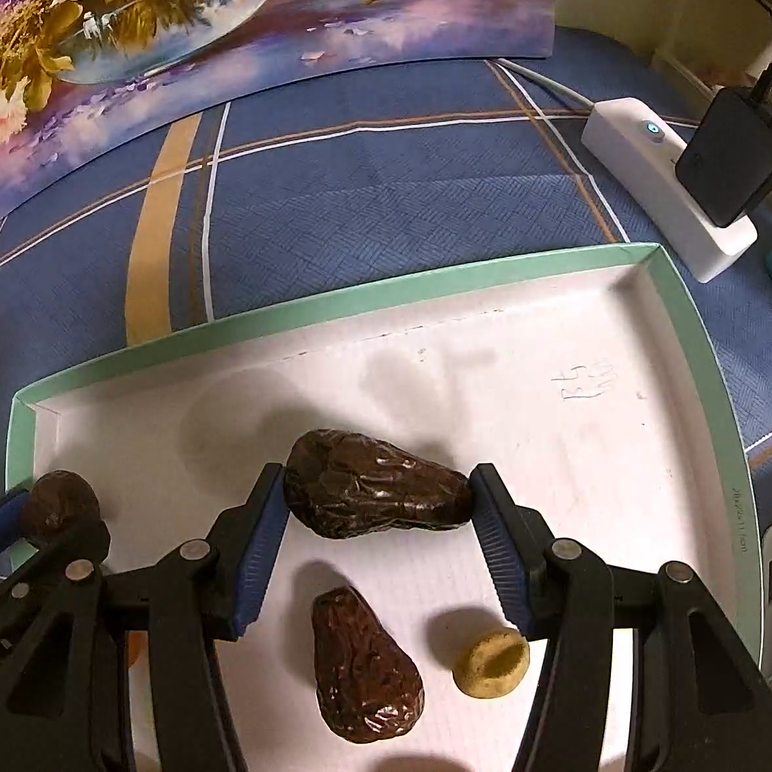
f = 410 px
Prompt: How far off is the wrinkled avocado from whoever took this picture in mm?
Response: 102mm

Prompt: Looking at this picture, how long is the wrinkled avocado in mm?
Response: 52mm

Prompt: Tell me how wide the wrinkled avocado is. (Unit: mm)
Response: 25mm

